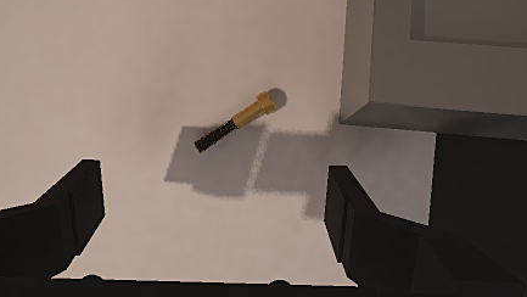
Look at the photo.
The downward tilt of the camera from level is 86 degrees.
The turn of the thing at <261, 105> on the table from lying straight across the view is 33 degrees.
